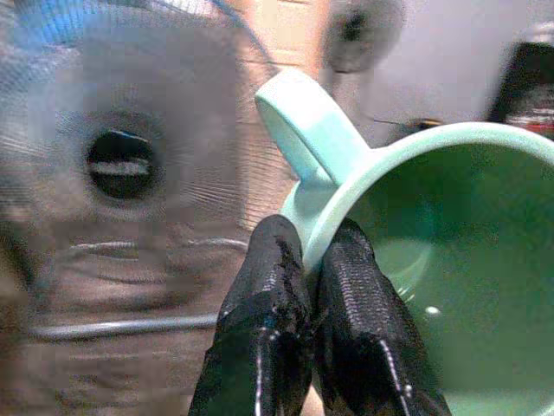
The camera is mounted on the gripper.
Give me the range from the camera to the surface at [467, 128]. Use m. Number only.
0.076

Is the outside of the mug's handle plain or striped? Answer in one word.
Plain

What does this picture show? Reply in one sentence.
A black two-fingered gripper is holding the rim of a pale green mug, with fans blurred in the background.

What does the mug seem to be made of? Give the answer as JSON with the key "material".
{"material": "ceramic or plastic"}

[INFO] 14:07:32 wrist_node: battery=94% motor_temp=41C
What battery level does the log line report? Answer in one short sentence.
The battery level is 94%.

